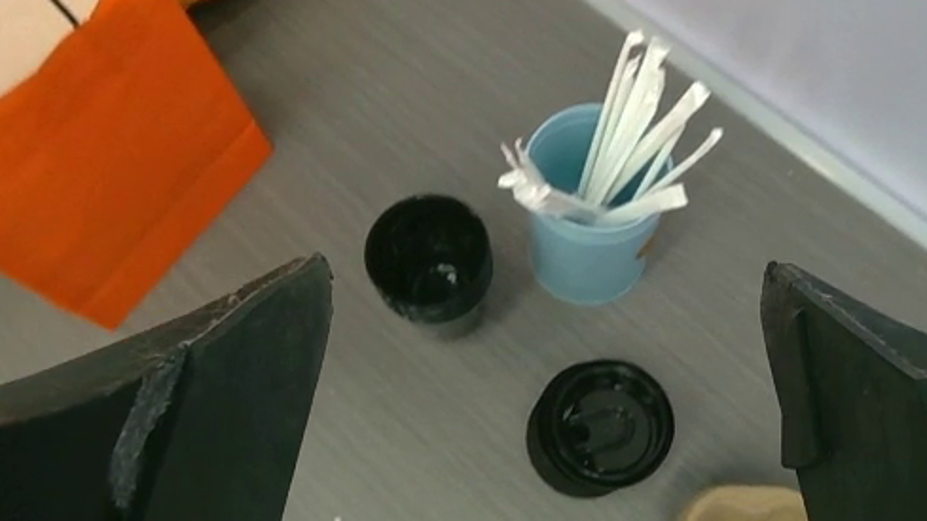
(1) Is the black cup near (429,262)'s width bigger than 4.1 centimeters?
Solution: yes
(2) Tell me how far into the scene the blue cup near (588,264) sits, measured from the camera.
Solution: about 56.7 centimeters
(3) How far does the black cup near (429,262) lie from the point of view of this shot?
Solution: about 60.4 centimeters
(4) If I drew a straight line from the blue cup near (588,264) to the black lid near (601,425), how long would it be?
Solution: about 11.8 centimeters
